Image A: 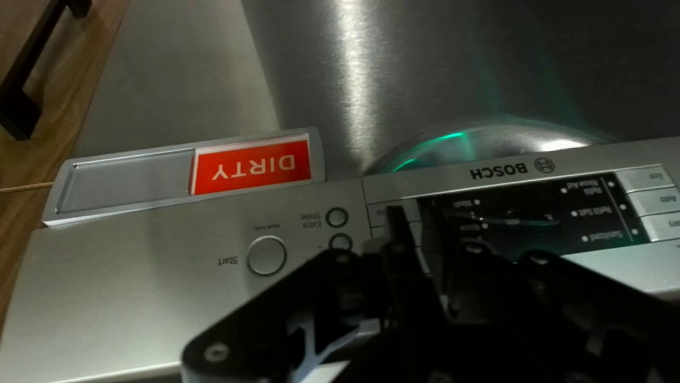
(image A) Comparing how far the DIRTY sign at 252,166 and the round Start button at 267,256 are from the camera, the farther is the DIRTY sign.
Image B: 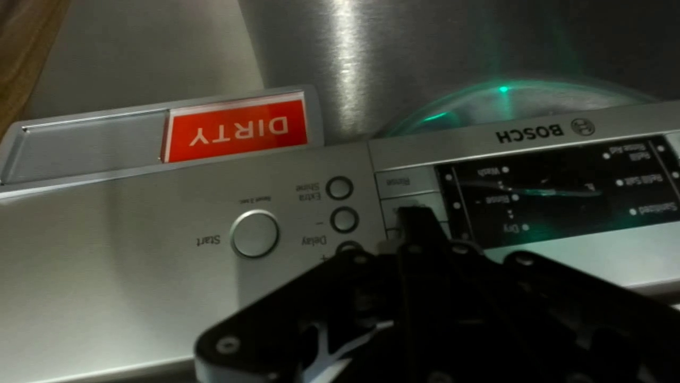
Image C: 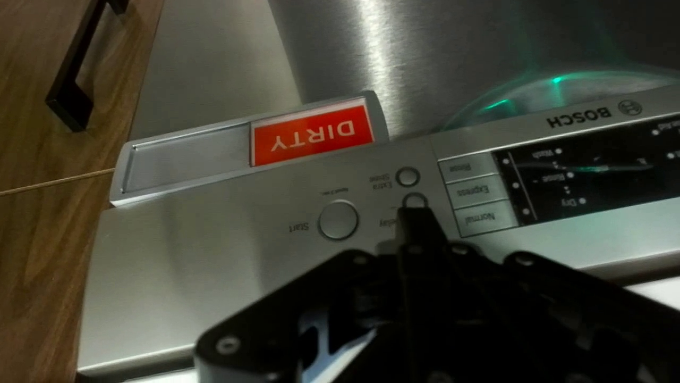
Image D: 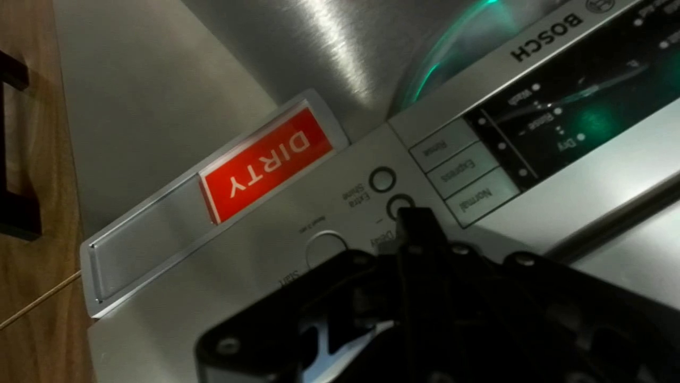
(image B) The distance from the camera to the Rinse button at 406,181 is 0.19 metres.
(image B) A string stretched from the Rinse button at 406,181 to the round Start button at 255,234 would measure 0.08 metres.
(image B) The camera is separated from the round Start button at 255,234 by 0.18 metres.
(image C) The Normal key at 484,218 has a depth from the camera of 0.20 metres.
